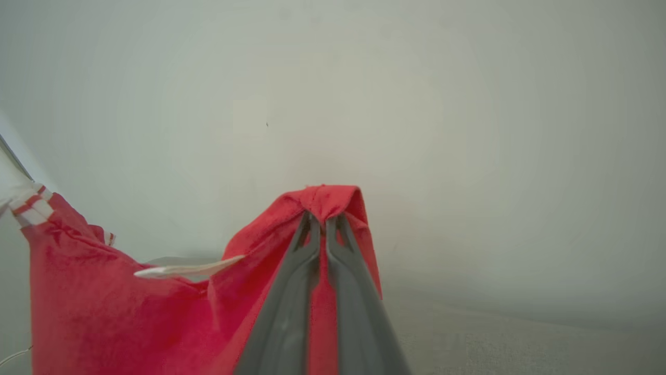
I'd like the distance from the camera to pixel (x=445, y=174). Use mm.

Around 336 mm

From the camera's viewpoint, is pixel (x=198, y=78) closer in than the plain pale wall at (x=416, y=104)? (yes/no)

No

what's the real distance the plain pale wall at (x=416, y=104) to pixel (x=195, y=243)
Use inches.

Around 25.9 in

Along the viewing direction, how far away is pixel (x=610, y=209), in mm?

Around 279 mm

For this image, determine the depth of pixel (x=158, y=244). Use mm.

Around 778 mm

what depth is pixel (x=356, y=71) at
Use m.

Around 0.318 m

